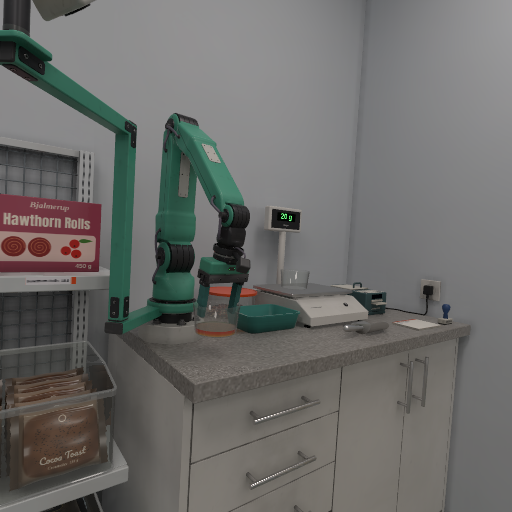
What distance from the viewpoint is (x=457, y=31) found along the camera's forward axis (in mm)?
1441

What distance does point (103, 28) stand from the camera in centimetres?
109.4

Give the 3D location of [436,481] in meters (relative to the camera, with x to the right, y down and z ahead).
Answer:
(0.702, 0.877, 1.372)

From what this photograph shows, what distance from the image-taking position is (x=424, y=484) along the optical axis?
1316 millimetres

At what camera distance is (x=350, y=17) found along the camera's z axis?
1.746m

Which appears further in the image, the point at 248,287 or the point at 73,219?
the point at 248,287

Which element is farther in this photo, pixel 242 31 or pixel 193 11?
pixel 242 31

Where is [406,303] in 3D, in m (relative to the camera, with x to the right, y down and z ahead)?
(0.679, 0.214, 1.593)

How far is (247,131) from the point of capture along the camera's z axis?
143.4 cm

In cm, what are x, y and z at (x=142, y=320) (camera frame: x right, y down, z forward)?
(-26.3, 14.9, 81.8)

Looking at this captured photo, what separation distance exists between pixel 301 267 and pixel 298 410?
2.951 feet

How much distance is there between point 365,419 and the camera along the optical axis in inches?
41.94

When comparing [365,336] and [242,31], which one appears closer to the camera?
[365,336]

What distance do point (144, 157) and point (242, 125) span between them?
17.17 inches

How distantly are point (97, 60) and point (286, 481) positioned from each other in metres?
1.315

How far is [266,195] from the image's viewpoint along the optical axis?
1.514 m

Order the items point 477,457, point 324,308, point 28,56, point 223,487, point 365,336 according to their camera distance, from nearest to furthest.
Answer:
1. point 28,56
2. point 223,487
3. point 365,336
4. point 324,308
5. point 477,457

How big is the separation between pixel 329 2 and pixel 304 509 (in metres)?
2.004

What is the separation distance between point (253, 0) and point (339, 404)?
4.970ft

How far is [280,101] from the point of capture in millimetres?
1524

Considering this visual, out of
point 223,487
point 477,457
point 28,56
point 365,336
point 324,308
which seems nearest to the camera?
point 28,56

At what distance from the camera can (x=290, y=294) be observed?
3.924 feet

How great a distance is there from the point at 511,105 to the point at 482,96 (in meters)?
0.117
